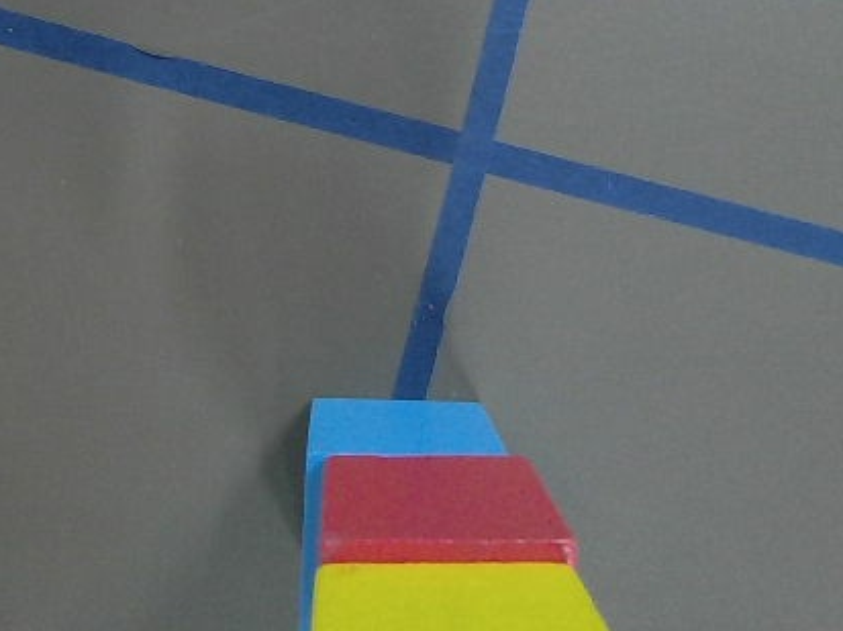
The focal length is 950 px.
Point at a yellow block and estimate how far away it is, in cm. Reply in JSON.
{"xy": [494, 611], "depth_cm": 16.0}
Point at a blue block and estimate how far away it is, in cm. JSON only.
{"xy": [350, 427], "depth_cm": 24.9}
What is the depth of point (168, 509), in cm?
27.4
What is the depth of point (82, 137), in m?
0.27
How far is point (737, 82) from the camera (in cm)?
27.6
